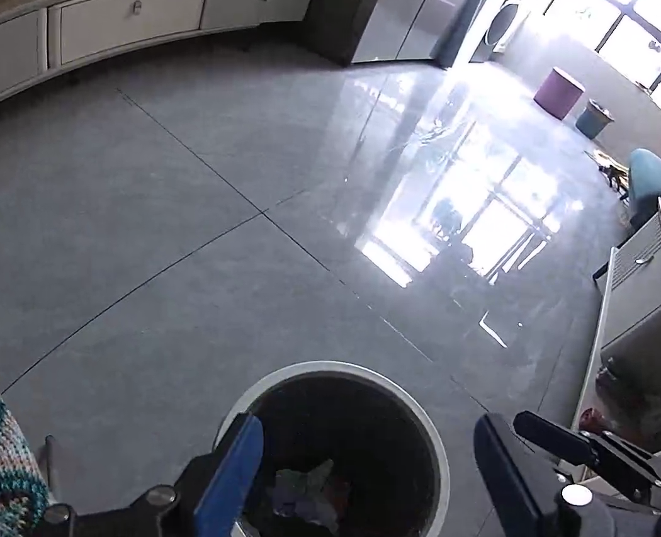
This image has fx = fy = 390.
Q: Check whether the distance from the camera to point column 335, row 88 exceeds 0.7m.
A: Yes
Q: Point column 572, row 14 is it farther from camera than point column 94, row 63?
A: Yes
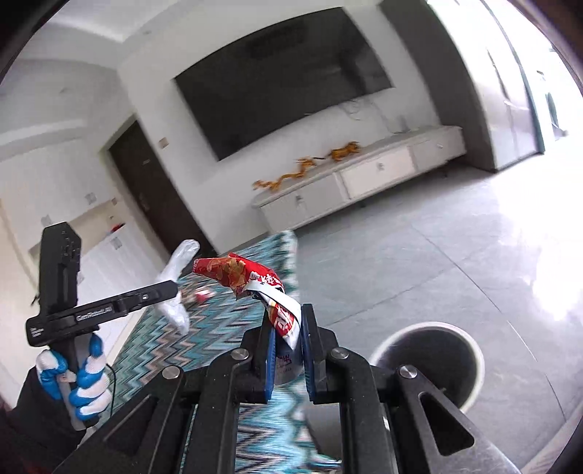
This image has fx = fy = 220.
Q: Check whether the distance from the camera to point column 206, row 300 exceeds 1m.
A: No
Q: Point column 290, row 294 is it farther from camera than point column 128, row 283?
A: No
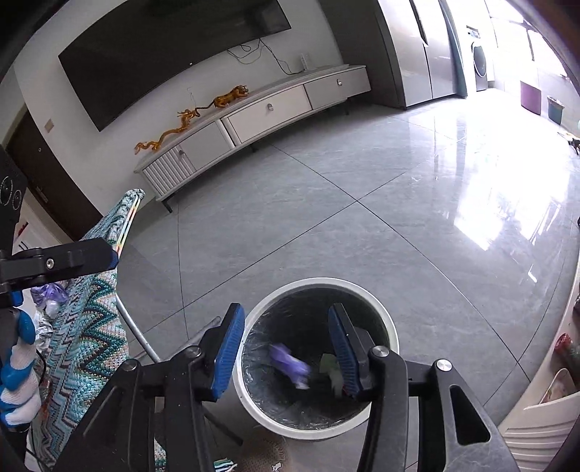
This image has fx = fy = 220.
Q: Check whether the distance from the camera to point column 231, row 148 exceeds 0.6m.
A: Yes
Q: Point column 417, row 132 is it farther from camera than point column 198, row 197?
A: No
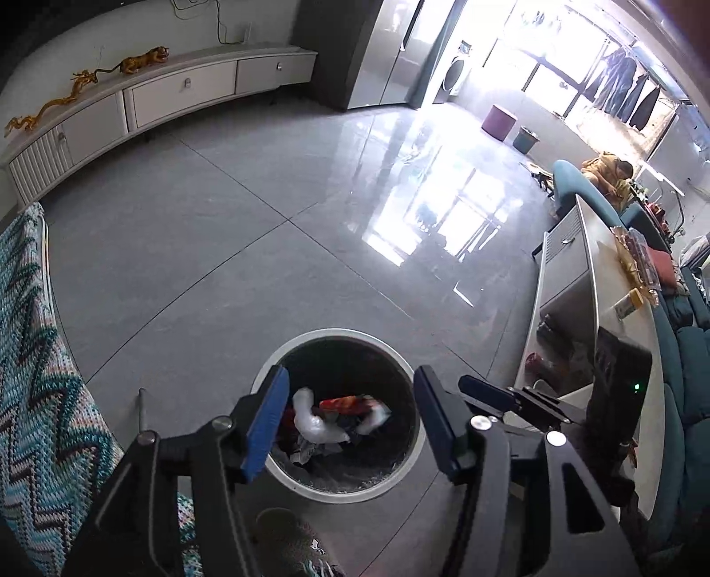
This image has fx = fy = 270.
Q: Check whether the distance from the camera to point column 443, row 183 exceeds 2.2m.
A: No
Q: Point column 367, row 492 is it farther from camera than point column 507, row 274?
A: No
